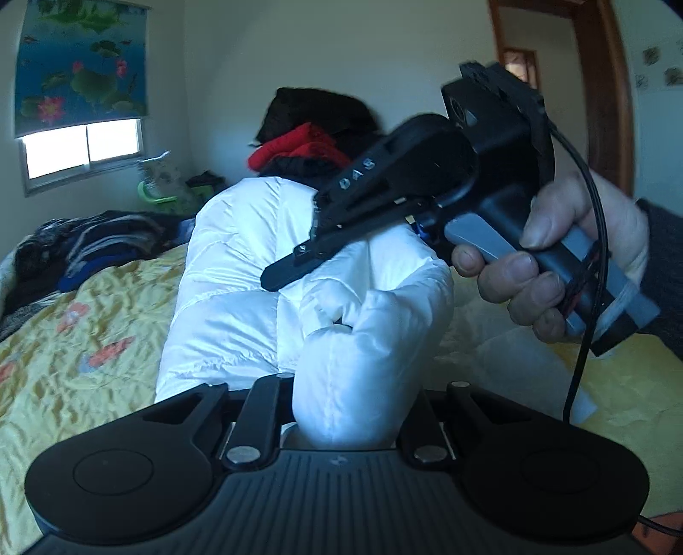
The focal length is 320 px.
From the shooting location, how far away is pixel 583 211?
124mm

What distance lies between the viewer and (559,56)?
2.070 m

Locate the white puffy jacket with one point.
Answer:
(239, 273)

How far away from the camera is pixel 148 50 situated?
1.786 metres

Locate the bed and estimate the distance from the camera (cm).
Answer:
(86, 342), 36.5 cm

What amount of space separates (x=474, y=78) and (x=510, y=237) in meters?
0.102

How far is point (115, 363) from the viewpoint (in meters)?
0.325

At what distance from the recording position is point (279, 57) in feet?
6.619

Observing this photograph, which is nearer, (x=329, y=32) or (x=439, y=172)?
(x=439, y=172)

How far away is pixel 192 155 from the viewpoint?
2610mm

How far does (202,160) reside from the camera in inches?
102.65

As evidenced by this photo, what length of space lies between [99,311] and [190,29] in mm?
3107

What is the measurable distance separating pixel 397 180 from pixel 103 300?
1.873ft

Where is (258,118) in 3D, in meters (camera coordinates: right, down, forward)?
(-0.644, -1.342, 2.282)

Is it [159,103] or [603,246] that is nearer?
[603,246]

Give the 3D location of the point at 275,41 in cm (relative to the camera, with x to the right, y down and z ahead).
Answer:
(-49.0, -192.8, 196.1)

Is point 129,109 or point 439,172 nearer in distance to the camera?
point 439,172

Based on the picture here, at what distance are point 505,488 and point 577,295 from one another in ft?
0.402

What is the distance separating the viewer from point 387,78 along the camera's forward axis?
188.8 centimetres
